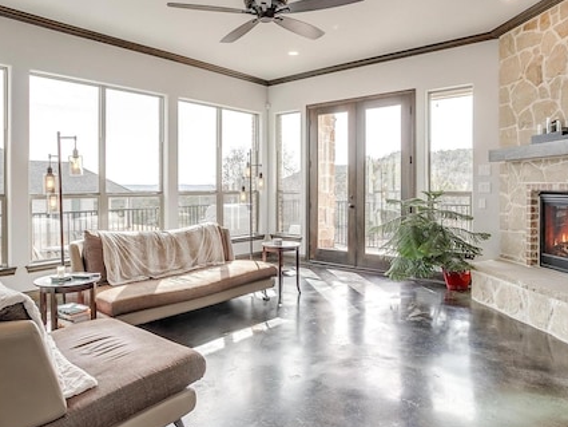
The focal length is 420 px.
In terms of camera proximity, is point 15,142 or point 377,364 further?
point 15,142

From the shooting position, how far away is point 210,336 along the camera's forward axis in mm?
3737

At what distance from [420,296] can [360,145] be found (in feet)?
7.97

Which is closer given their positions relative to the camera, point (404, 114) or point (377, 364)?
point (377, 364)

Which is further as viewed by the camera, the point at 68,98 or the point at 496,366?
the point at 68,98

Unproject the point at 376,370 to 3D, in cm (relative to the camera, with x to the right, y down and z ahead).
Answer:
(64, 110, 314)

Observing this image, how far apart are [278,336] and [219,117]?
4103 millimetres

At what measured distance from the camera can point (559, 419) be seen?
2553 millimetres

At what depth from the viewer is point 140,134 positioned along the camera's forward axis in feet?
18.4

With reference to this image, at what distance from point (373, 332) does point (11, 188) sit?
12.8 ft

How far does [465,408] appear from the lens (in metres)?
2.64

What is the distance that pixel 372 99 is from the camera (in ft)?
20.6

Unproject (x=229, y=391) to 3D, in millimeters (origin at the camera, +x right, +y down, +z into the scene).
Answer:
(-359, 1135, 2767)

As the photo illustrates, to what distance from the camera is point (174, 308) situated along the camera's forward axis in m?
3.87

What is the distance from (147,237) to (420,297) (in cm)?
314

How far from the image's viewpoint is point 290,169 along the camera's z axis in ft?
23.9

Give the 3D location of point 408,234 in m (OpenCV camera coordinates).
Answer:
(1.47, 0.24, 5.21)

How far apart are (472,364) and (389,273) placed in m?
2.19

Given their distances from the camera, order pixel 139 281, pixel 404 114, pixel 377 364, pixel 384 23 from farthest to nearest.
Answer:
1. pixel 404 114
2. pixel 384 23
3. pixel 139 281
4. pixel 377 364

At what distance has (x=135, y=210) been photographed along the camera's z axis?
5.56m

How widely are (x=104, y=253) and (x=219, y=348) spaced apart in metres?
1.44

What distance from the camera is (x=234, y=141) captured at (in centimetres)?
705

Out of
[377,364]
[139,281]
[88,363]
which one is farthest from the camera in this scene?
[139,281]
